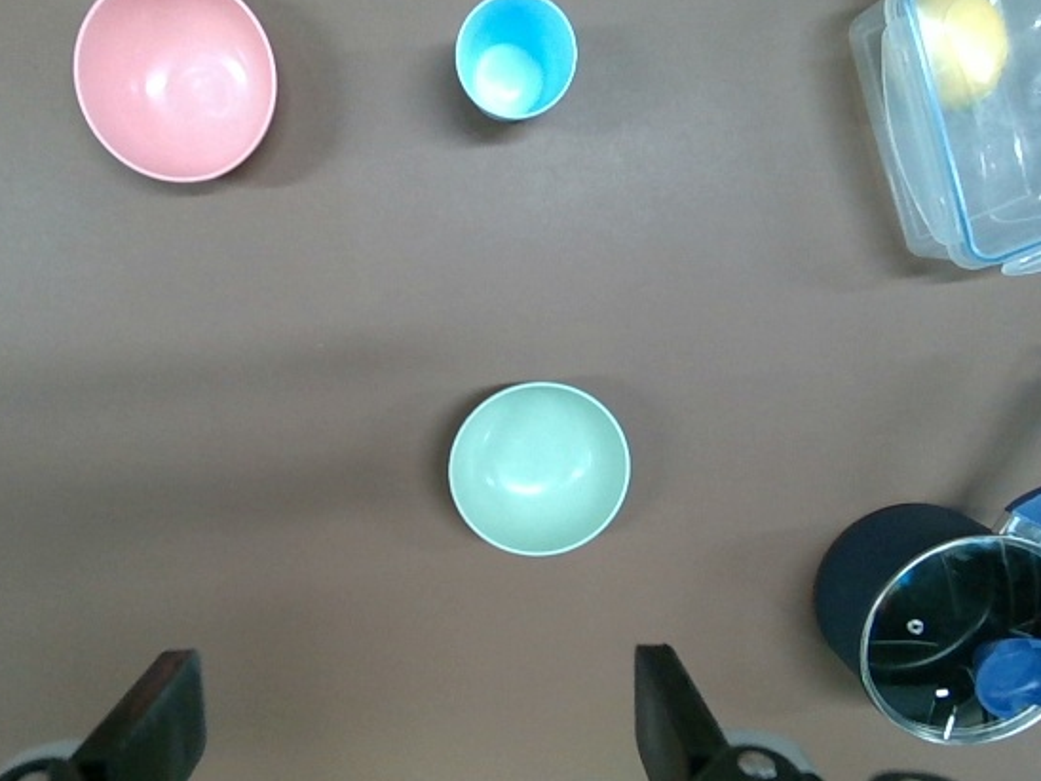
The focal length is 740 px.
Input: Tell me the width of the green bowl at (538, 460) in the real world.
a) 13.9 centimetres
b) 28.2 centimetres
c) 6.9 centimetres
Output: a
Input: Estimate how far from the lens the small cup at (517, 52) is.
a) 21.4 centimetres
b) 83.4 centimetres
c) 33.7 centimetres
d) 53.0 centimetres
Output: d
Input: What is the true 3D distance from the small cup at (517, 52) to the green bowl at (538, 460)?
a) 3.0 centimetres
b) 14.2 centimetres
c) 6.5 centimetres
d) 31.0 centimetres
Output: d
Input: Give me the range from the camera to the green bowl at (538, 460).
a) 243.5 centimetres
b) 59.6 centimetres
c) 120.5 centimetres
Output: b
